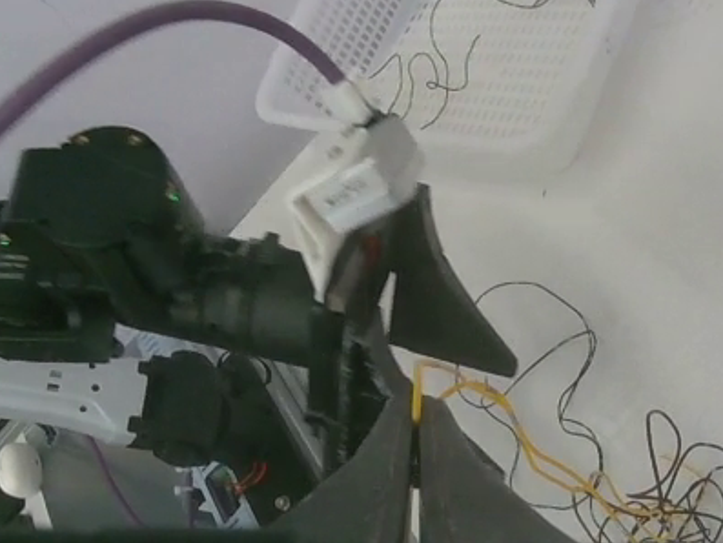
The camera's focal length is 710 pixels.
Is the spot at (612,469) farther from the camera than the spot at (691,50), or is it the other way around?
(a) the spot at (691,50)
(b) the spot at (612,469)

(a)

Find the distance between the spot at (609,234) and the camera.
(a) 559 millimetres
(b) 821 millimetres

(a)

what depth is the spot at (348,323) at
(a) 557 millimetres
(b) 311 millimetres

(b)

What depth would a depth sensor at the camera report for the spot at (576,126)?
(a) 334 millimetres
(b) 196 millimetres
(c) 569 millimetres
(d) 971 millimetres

(c)

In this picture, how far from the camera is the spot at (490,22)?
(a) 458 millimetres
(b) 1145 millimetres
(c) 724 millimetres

(c)

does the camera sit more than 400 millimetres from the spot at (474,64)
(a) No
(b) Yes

(b)

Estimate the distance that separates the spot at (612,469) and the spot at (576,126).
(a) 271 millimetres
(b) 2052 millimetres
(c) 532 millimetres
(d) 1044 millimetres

(a)

